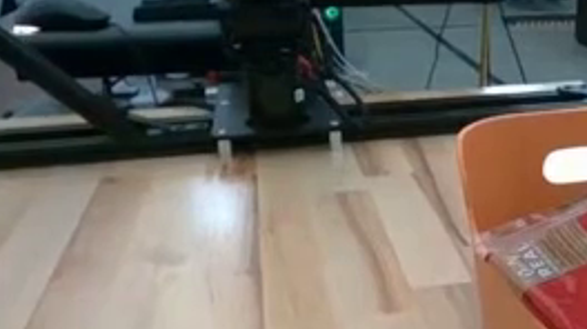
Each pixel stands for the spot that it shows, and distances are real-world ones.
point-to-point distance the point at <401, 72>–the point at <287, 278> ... 253 cm
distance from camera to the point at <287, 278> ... 49 cm
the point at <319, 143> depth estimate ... 74 cm
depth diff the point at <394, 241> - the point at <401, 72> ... -242 cm
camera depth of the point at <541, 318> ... 27 cm
